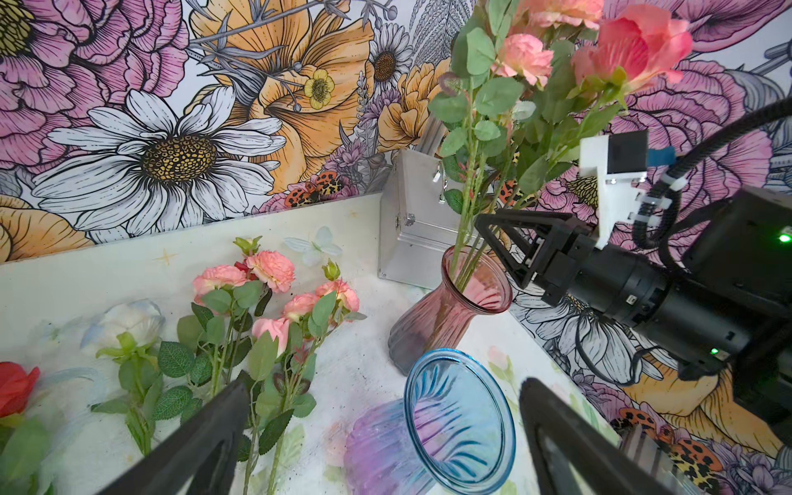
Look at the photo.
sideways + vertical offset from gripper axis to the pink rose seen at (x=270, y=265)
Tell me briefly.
The gripper should go 0.179 m left and 0.137 m down.
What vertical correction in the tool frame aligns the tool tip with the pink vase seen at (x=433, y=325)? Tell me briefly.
It's 0.197 m down in the gripper's frame.
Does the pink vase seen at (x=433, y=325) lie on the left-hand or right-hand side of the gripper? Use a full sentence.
Compared with the jaws, the pink vase seen at (x=433, y=325) is off to the right.
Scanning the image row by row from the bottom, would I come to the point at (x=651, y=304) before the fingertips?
No.
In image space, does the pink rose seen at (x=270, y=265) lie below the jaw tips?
No.
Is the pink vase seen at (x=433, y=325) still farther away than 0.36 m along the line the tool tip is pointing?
No
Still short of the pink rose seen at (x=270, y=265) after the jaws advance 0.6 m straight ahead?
No
